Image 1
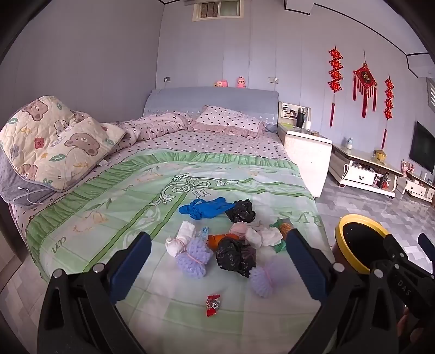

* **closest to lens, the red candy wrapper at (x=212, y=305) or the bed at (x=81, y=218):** red candy wrapper
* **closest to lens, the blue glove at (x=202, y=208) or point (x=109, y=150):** blue glove at (x=202, y=208)
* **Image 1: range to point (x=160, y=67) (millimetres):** 2262
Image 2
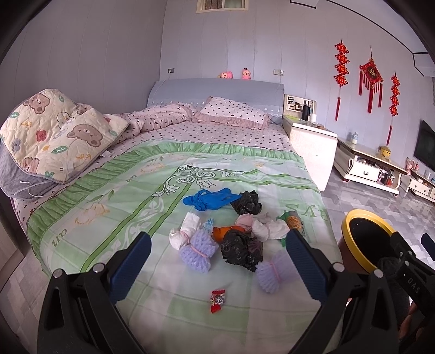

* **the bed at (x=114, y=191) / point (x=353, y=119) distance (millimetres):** 3006
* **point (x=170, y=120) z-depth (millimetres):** 1596
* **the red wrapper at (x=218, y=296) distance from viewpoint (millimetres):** 219
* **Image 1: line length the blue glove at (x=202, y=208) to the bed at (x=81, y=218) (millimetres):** 384
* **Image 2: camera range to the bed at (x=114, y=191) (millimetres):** 486
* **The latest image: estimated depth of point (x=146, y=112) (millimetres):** 1669
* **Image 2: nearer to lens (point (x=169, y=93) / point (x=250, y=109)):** point (x=250, y=109)
